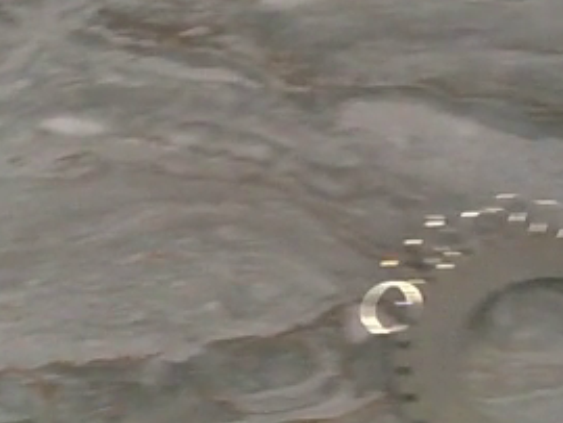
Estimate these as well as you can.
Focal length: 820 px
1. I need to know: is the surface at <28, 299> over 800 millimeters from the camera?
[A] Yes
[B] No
B
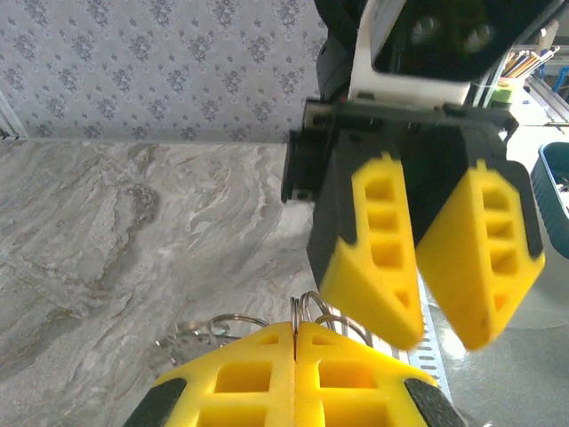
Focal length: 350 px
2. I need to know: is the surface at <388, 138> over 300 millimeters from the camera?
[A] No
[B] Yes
A
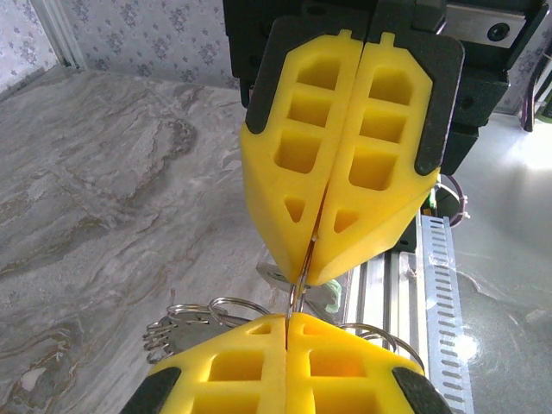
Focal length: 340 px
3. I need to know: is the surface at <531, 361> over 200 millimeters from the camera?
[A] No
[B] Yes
B
